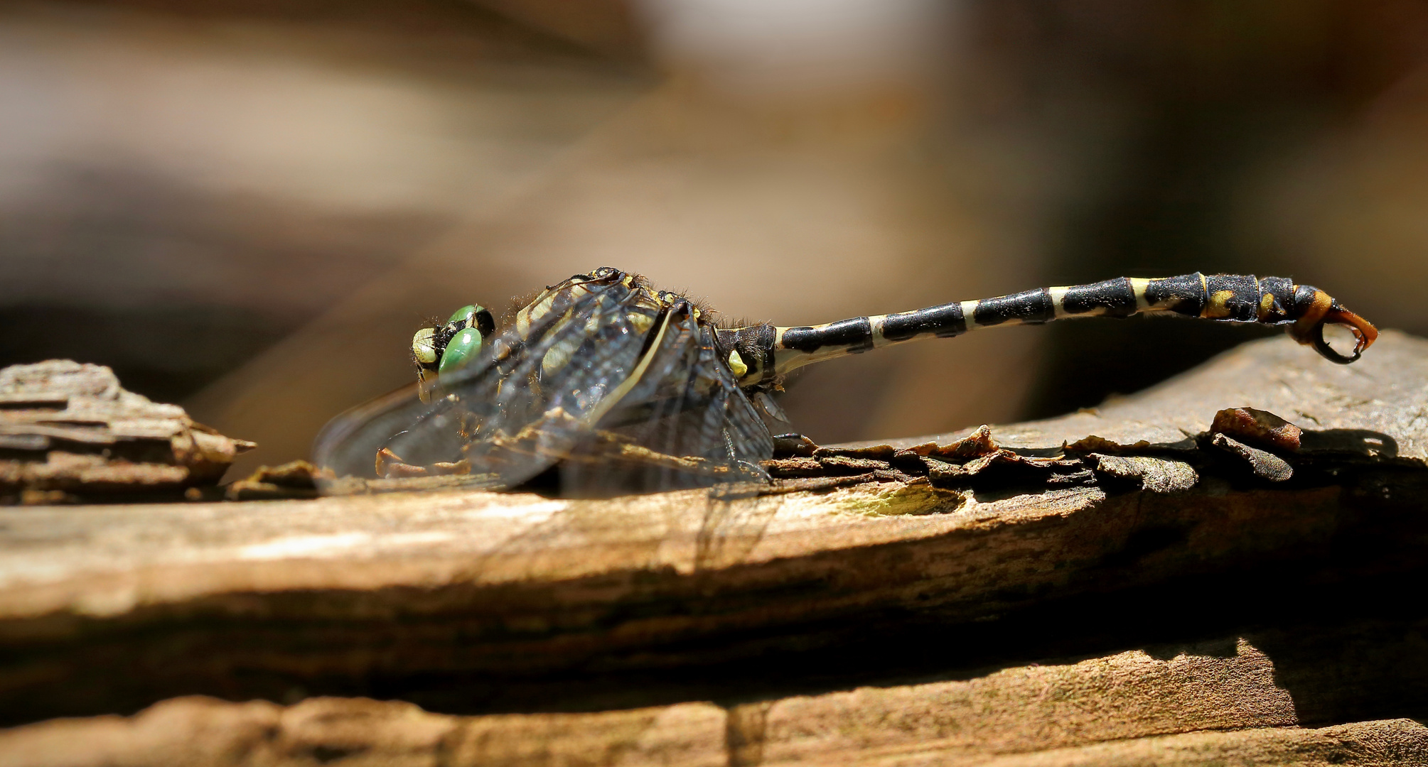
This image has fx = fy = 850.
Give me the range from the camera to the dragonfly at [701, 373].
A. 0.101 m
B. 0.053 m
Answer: B
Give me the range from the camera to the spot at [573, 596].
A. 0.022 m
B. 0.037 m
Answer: B
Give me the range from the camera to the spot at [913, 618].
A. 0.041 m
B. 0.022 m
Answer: A
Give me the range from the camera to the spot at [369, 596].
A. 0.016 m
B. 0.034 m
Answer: B
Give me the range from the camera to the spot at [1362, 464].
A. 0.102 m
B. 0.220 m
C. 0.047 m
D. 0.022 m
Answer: C
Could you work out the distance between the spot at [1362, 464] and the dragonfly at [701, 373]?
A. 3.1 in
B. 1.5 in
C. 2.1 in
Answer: B
